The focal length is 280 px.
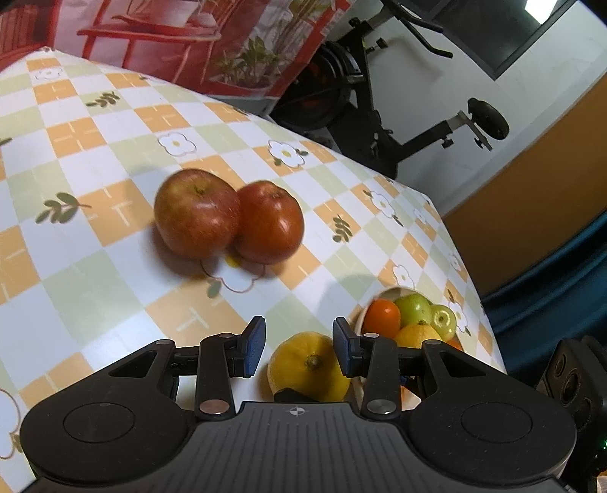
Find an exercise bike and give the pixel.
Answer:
(364,114)

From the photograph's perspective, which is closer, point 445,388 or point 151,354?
point 445,388

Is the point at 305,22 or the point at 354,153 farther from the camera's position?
the point at 354,153

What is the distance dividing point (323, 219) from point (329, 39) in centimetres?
121.5

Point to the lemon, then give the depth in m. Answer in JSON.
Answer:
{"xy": [309, 364], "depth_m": 0.144}

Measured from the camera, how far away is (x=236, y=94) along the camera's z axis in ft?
3.214

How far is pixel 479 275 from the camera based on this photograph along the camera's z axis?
822 millimetres

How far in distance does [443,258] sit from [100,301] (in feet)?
1.684

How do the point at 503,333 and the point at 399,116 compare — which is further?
the point at 399,116

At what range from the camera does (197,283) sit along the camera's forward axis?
0.201m

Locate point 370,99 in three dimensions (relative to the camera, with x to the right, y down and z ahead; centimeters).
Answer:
(31.4, -68.2, 107.2)

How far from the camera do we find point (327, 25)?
2.865ft

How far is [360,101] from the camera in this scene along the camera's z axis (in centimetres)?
110.1

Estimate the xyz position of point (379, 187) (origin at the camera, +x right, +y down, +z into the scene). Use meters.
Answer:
(0.146, -0.123, 0.482)

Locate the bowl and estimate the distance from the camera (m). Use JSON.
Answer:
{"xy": [383, 294], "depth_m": 0.274}

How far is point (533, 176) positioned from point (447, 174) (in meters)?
0.684

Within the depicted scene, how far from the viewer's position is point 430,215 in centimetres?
56.5

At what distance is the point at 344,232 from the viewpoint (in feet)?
1.117

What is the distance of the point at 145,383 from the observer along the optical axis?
0.211 ft

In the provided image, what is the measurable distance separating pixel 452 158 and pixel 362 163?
0.481 meters
